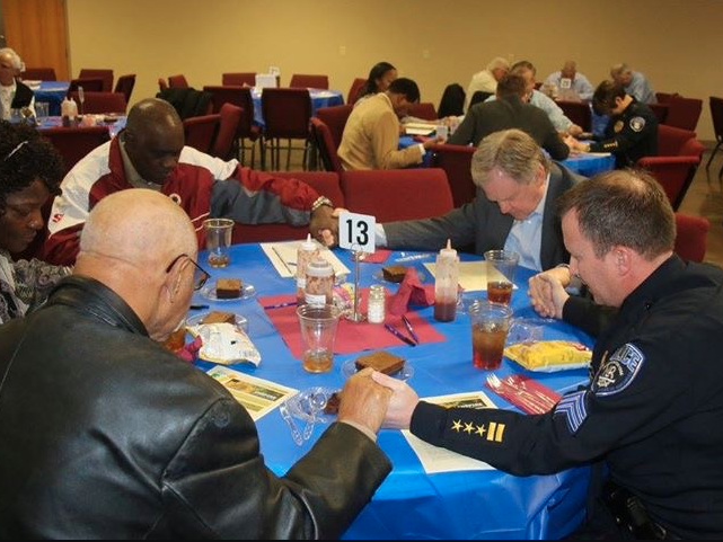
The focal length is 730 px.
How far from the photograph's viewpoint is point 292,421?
160cm

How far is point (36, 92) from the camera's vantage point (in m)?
8.31

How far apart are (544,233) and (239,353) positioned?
145 centimetres

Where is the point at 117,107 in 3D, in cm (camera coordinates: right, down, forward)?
(-249, -167, 746)

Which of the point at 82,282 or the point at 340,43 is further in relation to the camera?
the point at 340,43

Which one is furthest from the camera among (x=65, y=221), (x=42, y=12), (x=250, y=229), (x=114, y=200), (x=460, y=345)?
(x=42, y=12)

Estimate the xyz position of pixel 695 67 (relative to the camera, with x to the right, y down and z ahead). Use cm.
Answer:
(574, -351, 1238)

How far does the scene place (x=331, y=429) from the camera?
147 cm

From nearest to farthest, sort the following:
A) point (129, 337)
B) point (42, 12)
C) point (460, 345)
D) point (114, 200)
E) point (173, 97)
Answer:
point (129, 337)
point (114, 200)
point (460, 345)
point (173, 97)
point (42, 12)

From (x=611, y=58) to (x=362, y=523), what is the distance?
40.8 feet

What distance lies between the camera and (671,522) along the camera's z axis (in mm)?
1564

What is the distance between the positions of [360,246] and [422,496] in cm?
97

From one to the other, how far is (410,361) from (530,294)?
0.64m

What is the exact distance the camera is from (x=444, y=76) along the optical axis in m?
12.3

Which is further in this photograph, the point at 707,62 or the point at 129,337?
the point at 707,62

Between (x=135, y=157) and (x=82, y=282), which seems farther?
(x=135, y=157)

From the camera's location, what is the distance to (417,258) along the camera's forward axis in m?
2.85

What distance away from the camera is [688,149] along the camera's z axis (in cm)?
535

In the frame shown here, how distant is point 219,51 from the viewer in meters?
11.7

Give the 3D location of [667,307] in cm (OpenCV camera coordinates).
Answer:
(64, 8, 152)

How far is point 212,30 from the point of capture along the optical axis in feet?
37.9

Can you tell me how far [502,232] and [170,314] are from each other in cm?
187

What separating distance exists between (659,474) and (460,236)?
163 centimetres
